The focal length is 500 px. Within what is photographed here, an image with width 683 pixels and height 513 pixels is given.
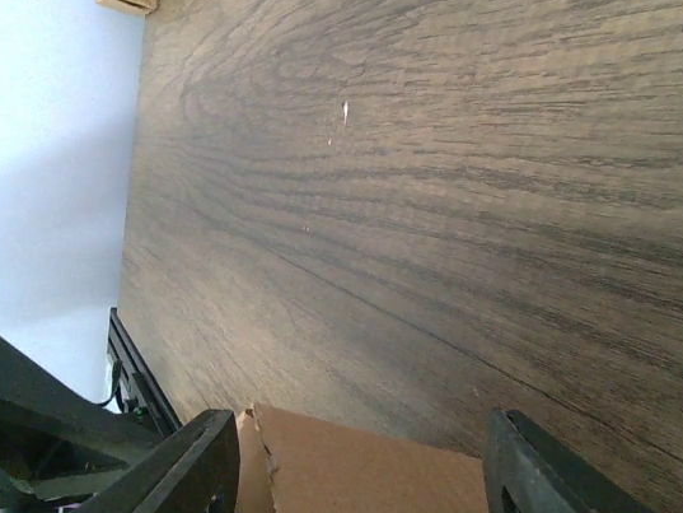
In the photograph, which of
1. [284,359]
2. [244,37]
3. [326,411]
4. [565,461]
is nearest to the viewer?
[565,461]

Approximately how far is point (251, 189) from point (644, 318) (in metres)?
0.26

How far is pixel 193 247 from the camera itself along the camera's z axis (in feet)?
1.40

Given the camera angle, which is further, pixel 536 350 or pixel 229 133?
pixel 229 133

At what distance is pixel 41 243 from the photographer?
2.208 feet

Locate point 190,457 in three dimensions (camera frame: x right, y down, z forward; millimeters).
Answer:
(-23, 30, 75)

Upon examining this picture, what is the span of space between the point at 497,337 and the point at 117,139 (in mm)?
672

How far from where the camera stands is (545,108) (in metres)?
0.15

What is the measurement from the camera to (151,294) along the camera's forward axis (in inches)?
21.26

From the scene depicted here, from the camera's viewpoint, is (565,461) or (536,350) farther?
(536,350)

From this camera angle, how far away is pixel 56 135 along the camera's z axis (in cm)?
65.5

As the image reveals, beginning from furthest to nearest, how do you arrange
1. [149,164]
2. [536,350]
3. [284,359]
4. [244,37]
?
1. [149,164]
2. [244,37]
3. [284,359]
4. [536,350]

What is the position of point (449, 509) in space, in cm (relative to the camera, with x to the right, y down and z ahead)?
(2.4, 5.7, 11.0)

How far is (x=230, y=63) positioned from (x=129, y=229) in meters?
0.35

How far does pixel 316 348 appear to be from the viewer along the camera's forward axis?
0.833 feet

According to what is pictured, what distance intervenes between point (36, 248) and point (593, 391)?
0.72 meters

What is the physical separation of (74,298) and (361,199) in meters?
0.63

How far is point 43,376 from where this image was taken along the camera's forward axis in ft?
0.52

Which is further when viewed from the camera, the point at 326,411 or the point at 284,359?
the point at 284,359

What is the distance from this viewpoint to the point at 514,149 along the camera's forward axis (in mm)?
158

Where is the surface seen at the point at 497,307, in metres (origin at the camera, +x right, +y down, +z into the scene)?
(0.051, 0.017, 0.161)

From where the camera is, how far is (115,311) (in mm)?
731

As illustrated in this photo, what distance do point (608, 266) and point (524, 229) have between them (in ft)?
0.10
